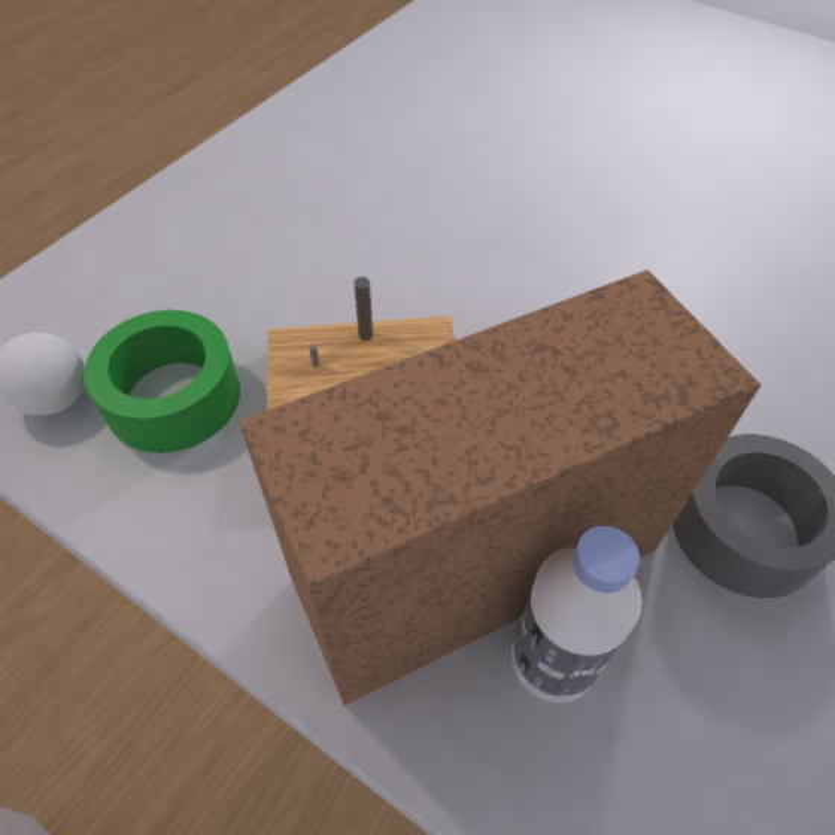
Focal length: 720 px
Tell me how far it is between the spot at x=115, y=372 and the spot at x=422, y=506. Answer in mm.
363
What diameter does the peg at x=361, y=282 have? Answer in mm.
13
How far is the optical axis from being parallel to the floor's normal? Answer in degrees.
36
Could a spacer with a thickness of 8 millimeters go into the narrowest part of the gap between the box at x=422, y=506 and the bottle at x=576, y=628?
no
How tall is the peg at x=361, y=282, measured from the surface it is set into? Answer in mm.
61
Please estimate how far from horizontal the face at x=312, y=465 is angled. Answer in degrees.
0
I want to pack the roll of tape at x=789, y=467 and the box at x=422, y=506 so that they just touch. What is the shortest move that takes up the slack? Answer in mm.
19
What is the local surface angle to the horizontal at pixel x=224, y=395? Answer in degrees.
90
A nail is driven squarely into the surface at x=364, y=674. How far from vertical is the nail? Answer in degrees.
90
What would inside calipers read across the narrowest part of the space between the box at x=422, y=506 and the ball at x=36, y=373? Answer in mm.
236
